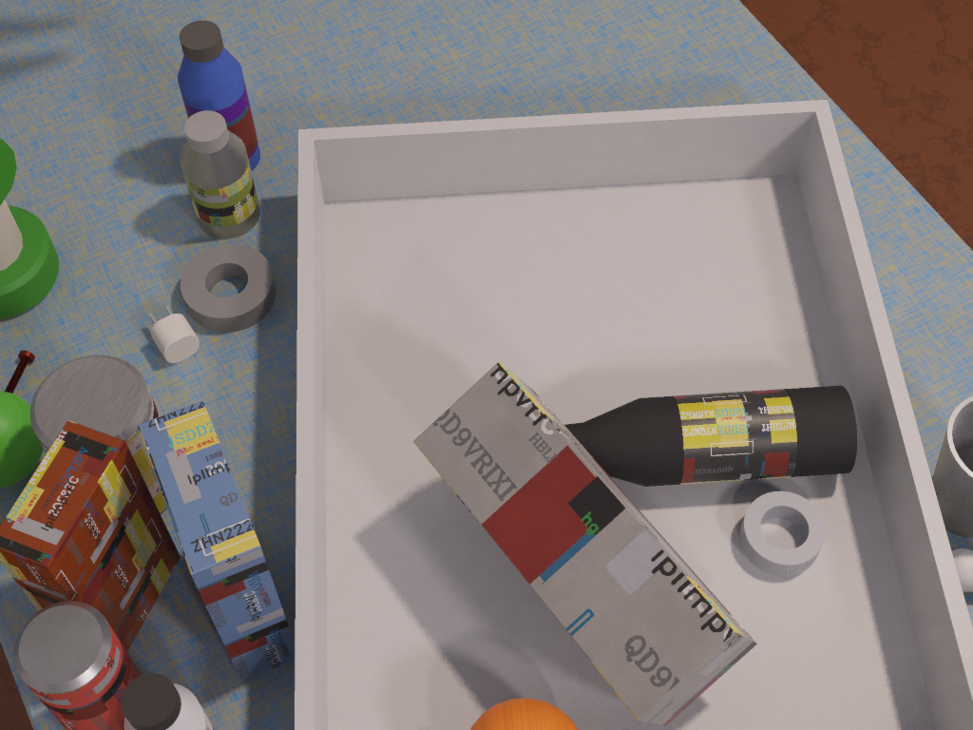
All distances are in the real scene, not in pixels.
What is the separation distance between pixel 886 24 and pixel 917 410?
169.7 centimetres

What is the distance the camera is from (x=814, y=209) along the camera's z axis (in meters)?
1.04

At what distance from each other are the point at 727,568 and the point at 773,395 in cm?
11.9

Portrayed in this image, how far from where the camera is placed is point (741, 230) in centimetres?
105.1

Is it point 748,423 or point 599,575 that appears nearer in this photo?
point 599,575

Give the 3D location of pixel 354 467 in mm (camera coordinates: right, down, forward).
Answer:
(-92, 71, 943)

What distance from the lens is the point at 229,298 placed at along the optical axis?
100.0 cm

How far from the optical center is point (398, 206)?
106.6 cm

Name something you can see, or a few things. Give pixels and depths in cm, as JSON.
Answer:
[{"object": "box", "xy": [219, 539], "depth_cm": 73.0}, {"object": "can", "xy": [75, 665], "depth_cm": 73.1}]

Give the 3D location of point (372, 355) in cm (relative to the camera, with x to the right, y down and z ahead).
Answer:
(-8.4, -0.7, 99.2)

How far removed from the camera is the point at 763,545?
2.915 ft

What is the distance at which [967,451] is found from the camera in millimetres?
918

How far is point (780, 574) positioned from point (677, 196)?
326mm

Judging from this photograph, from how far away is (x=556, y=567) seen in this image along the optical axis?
0.79 m

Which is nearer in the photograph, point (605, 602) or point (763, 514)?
point (605, 602)

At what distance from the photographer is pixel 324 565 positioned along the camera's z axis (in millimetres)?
890

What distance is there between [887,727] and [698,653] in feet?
0.57

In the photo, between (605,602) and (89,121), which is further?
(89,121)
